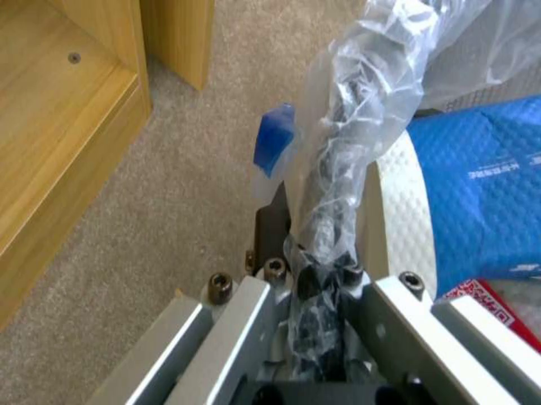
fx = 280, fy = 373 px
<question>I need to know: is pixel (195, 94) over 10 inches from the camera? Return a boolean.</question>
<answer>True</answer>
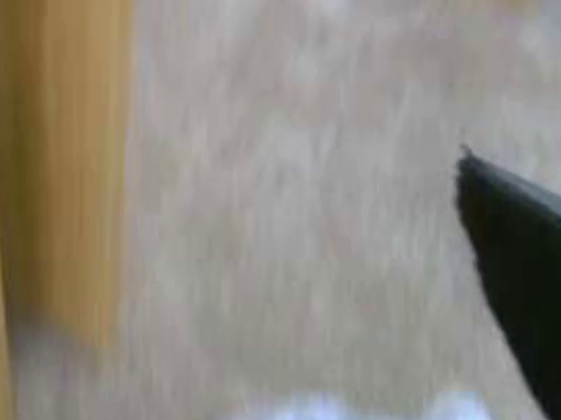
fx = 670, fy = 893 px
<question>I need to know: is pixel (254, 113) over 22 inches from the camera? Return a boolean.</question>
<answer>True</answer>
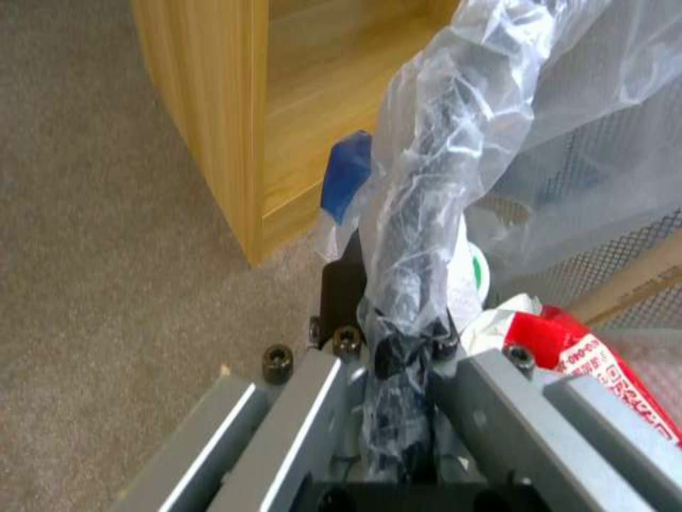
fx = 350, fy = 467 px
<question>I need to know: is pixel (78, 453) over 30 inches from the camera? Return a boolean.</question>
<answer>False</answer>
